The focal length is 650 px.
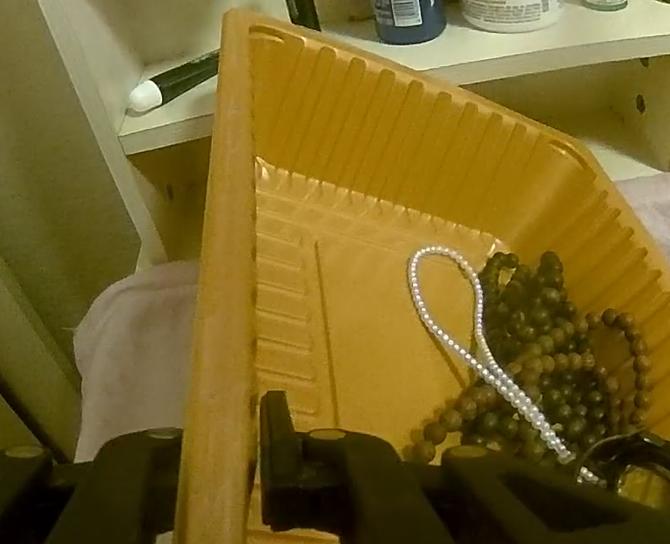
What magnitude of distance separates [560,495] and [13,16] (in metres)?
0.415

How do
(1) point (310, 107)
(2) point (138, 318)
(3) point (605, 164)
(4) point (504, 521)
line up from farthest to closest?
(3) point (605, 164)
(2) point (138, 318)
(1) point (310, 107)
(4) point (504, 521)

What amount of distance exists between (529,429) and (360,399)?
6.3 centimetres

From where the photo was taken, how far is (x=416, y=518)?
0.250ft

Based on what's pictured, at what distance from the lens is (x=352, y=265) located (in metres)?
0.267

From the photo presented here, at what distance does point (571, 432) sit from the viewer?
0.750 feet

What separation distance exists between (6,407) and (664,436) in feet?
1.707

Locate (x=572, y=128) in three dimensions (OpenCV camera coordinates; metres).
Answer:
(0.169, -0.098, 0.426)

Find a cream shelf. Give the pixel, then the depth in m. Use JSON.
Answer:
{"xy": [659, 30], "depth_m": 0.315}

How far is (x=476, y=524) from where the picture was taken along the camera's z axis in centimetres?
7.8

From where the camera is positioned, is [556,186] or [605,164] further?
[605,164]

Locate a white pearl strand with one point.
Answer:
(477, 339)

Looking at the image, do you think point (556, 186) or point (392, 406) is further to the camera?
point (556, 186)

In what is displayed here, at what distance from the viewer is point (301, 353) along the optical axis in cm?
21.4

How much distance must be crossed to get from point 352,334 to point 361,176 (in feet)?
0.337

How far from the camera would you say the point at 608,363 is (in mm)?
263

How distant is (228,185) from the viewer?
0.157m

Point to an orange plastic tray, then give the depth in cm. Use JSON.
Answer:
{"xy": [232, 181], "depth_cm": 16.0}

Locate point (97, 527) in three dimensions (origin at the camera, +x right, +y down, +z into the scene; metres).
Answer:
(-0.028, 0.031, 0.069)

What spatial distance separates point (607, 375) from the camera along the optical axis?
0.256 metres
